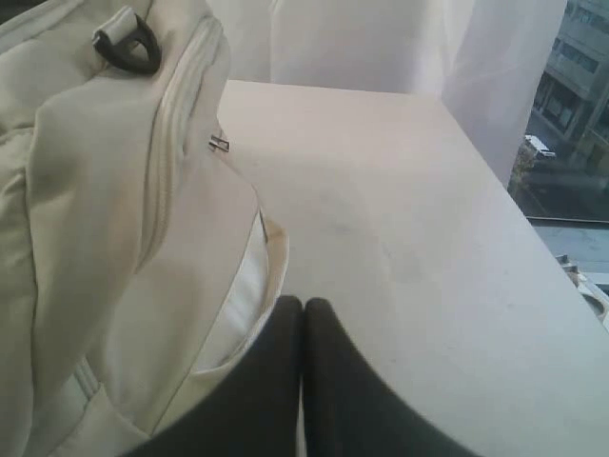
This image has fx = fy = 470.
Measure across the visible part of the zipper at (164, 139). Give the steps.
Actual size ≈ 1.2 cm
Endpoints: (152, 136), (183, 145)
Apparent size = sqrt((183 - 152)^2 + (145 - 136)^2) = 32 px
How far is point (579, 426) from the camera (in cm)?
28.8
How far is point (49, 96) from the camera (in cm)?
18.5
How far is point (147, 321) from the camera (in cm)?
25.4
